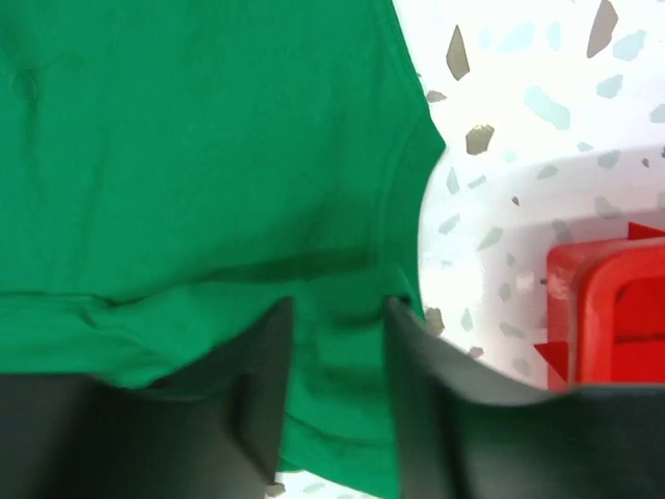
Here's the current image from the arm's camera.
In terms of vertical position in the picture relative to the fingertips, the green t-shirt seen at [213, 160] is further up.
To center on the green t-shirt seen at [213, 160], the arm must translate left.
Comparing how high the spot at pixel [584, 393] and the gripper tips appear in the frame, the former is lower.
